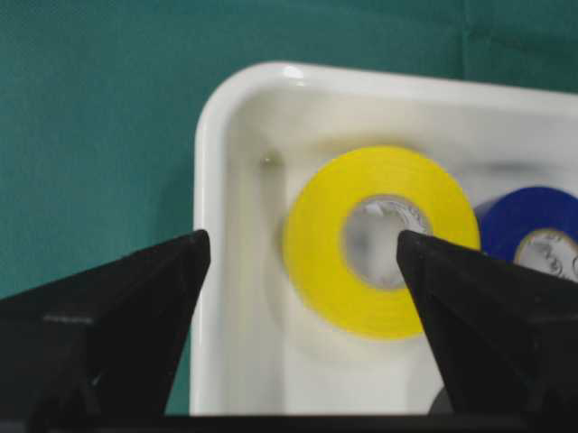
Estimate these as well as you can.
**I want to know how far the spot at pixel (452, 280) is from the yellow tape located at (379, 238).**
13.5 centimetres

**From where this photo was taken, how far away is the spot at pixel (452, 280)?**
11.5 centimetres

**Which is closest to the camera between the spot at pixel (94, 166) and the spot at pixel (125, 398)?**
the spot at pixel (125, 398)

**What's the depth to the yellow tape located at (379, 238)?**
25.0 centimetres

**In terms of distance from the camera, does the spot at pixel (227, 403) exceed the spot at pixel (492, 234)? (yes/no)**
no

